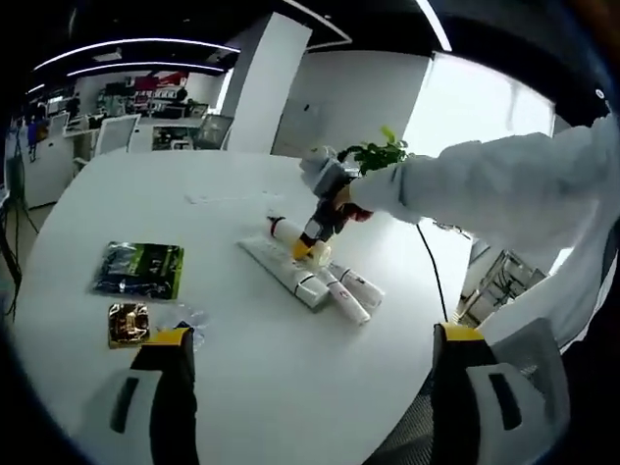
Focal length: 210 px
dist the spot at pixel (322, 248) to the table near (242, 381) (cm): 25
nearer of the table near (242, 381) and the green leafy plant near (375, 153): table
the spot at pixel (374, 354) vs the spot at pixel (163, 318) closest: spot at pixel (163, 318)
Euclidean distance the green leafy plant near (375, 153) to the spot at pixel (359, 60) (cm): 275
